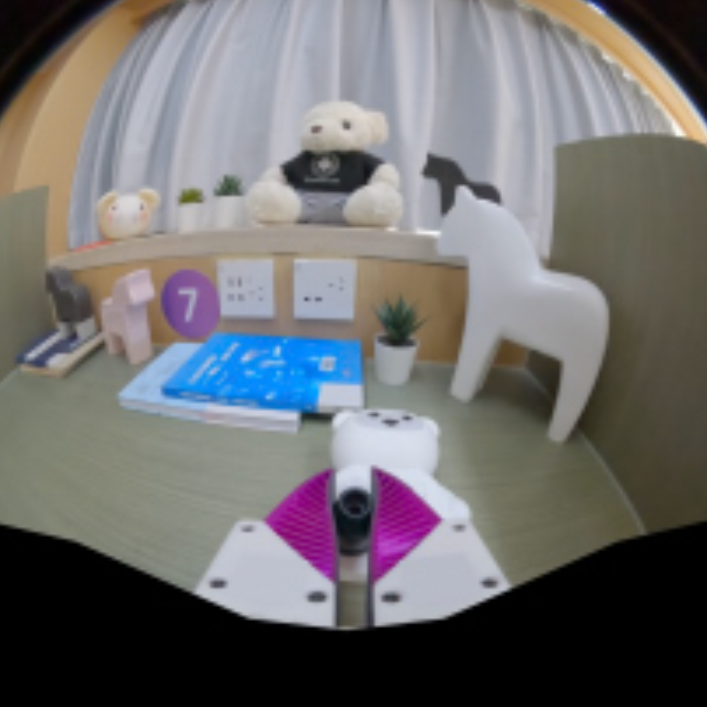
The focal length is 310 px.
the spot at x=348, y=159/the spot at x=176, y=397 closer to camera = the spot at x=176, y=397
distance from camera to the spot at x=211, y=432 = 29.0 centimeters
3D distance between the spot at x=589, y=344 and the spot at x=211, y=432 = 40.6 centimeters
the spot at x=589, y=344 camera depth = 24.5 centimeters
distance from camera to the spot at x=488, y=502 = 22.7 centimeters
distance camera to the spot at x=365, y=302 = 43.2 centimeters
the spot at x=554, y=320 range from camera = 26.9 centimeters
the spot at x=554, y=320 / the spot at x=488, y=502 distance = 19.3 centimeters
